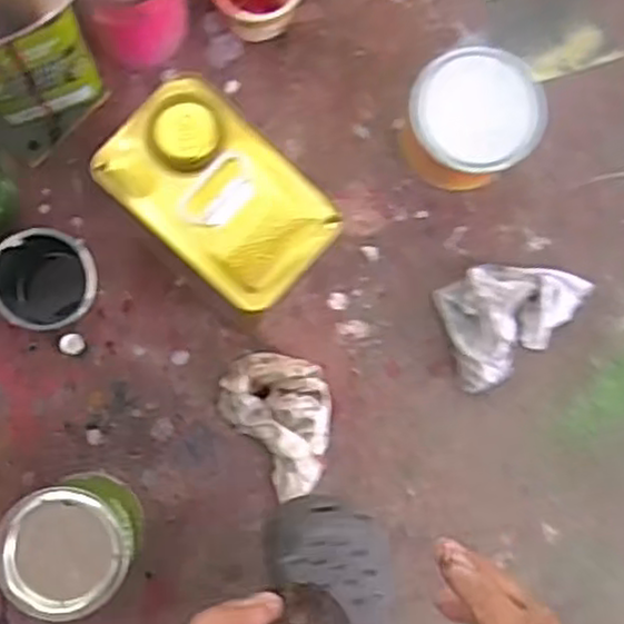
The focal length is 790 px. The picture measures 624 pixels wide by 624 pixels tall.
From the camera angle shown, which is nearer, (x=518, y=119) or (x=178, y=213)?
(x=178, y=213)

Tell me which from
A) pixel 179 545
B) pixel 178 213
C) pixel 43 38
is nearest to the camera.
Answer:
pixel 178 213

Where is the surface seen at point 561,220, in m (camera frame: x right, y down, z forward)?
(0.277, -0.101, 0.895)

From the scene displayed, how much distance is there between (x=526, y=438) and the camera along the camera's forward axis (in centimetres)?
85.4

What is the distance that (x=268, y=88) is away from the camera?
907 millimetres

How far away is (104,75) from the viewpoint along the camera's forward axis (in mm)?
856

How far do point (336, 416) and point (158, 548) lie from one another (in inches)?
8.93

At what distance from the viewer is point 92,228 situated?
0.845m

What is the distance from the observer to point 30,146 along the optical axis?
0.842m

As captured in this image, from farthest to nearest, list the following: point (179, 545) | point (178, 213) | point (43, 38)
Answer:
point (179, 545) → point (43, 38) → point (178, 213)

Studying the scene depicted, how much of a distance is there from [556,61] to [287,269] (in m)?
0.512

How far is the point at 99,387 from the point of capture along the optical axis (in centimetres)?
81.2

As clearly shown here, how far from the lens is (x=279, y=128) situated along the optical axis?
0.911 meters

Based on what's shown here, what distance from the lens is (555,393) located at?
867 millimetres

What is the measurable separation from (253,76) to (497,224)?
32.1 cm

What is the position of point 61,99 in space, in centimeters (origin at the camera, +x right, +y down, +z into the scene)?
(-26.4, -22.4, 83.5)

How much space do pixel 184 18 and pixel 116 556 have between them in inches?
22.08

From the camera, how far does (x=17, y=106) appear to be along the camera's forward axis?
0.779 meters

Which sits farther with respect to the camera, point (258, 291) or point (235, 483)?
point (235, 483)

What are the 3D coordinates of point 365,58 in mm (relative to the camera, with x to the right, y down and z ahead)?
(59, -281, 891)

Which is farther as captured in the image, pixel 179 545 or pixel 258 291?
pixel 179 545

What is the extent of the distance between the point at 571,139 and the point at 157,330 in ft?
1.667

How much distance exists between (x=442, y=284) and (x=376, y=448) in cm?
19.1
